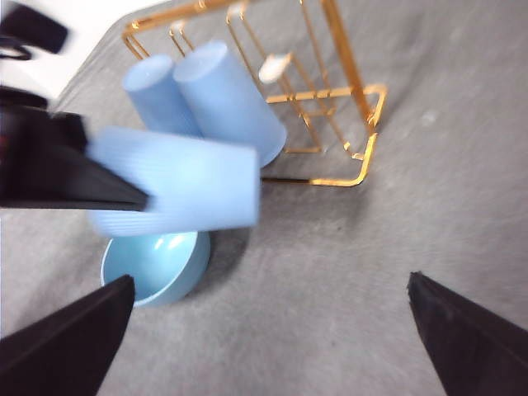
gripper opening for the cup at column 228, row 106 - 7cm
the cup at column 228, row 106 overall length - 13cm
